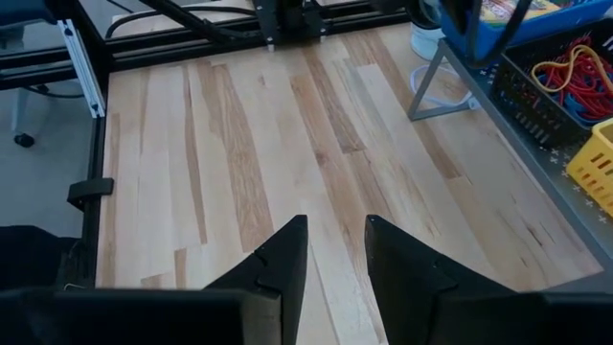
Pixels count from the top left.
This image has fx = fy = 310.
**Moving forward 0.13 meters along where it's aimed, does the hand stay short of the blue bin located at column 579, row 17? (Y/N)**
Y

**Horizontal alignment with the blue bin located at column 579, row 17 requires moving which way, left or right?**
Right

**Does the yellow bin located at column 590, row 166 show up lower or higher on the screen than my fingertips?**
Higher

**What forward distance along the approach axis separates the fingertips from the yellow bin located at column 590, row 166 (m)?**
0.158 meters

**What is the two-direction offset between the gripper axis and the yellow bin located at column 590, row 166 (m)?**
0.235 meters right and 0.032 meters down

